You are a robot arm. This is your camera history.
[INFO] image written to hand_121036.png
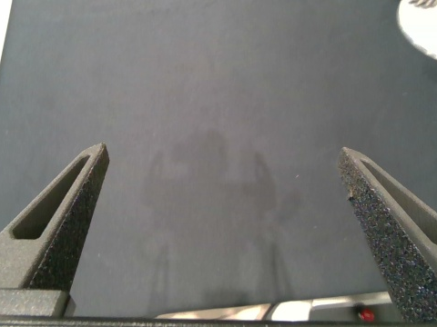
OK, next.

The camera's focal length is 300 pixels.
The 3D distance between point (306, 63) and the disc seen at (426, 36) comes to 0.15 m.
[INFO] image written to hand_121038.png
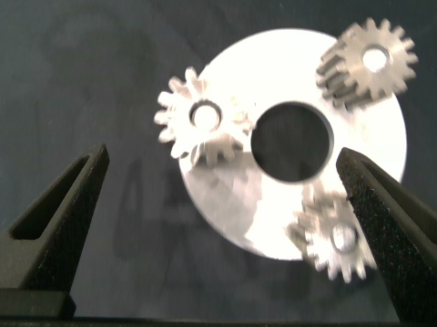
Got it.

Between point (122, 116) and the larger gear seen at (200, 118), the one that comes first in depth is the larger gear seen at (200, 118).
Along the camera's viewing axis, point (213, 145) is 0.15 m out.
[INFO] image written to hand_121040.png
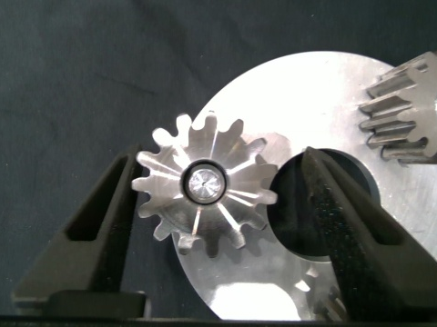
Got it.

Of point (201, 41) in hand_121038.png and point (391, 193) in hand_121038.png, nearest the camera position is point (391, 193) in hand_121038.png.
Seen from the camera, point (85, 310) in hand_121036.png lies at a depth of 0.27 m.
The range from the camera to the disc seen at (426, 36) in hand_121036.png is 0.37 m.
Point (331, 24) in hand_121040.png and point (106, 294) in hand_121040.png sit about 0.15 m from each other.
